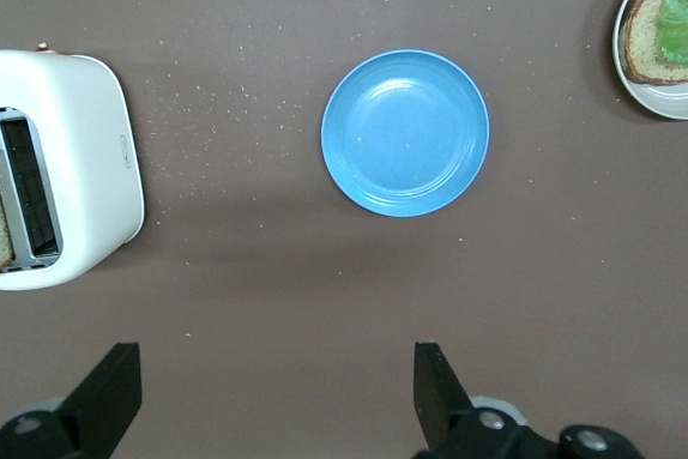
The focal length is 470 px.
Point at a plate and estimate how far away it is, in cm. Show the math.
Pixel: (404, 134)
Edge pixels: (321, 133), (488, 133)
Span in pixels = 488 - 321 = 167 px
Actual span ~ 19.7 cm
Depth = focal length * actual span / span in pixels = 470 * 19.7 / 167 = 55.4 cm
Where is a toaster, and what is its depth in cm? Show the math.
Pixel: (47, 110)
Edge pixels: (8, 50), (60, 282)
Span in pixels = sqrt((60 - 8)**2 + (282 - 50)**2) = 238 px
Actual span ~ 21.2 cm
Depth = focal length * actual span / span in pixels = 470 * 21.2 / 238 = 41.9 cm
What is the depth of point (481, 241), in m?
0.597
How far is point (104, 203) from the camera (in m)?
0.464
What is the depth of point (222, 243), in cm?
59.6
